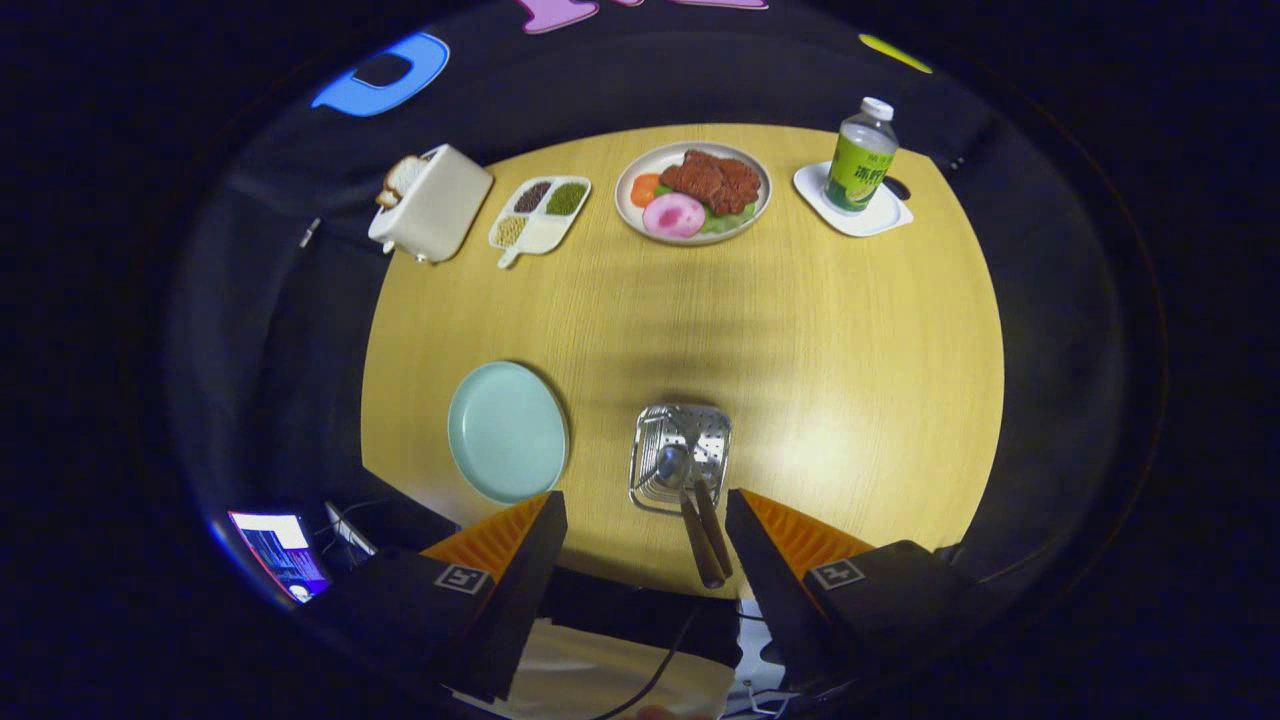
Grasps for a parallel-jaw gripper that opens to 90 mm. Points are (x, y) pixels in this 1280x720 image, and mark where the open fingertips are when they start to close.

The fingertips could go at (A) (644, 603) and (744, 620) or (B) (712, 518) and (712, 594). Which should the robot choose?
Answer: B

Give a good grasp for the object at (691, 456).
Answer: [[672, 545], [752, 547]]

